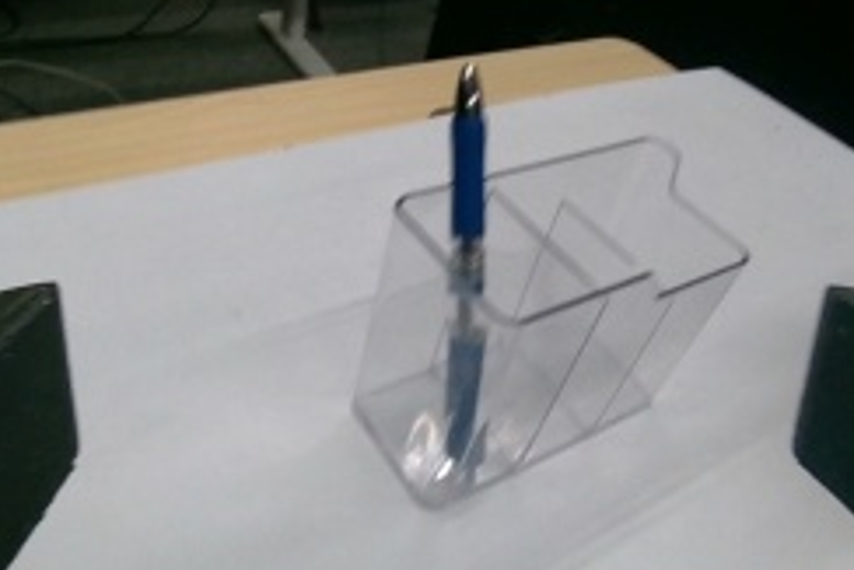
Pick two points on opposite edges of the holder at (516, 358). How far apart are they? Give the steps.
Real span ≈ 14.8 cm
Edges: (358, 385), (699, 215)
Apparent span = √((699 - 358)² + (385 - 215)²) = 381 px
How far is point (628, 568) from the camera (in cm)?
27.8
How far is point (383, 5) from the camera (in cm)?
205.5
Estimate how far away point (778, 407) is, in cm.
35.1
